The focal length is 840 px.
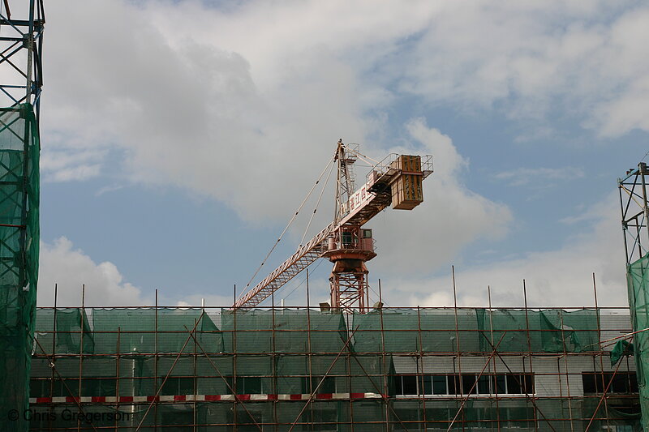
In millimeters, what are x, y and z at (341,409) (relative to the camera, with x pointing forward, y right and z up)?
(30562, 633, -7038)

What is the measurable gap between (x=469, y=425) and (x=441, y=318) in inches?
162

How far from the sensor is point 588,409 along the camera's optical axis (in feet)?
104

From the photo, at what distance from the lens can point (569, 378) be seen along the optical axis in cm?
3222

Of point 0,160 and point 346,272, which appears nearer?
point 0,160

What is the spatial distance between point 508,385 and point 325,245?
1322 inches

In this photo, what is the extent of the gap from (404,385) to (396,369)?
28.7 inches

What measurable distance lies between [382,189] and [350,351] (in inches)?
900

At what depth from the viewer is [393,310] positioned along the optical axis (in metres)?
31.9

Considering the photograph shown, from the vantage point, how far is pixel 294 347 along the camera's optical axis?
31188 mm

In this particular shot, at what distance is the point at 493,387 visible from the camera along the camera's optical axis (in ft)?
105

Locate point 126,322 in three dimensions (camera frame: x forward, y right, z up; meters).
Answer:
(30.47, -7.18, -3.85)

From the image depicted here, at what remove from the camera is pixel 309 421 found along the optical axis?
30.2m

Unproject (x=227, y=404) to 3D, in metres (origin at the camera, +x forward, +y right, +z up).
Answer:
(30.08, -3.46, -6.72)

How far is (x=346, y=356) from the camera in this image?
31.1m

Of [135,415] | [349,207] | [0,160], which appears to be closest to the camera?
[0,160]

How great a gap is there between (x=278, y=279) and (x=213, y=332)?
1704 inches

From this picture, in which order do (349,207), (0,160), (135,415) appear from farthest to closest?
1. (349,207)
2. (135,415)
3. (0,160)

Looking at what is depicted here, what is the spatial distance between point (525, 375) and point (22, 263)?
1912 cm

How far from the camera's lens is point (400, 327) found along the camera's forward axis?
105ft

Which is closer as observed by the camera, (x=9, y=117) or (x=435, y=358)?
(x=9, y=117)

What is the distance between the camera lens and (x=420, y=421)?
3064 cm

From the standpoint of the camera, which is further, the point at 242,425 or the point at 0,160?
the point at 242,425
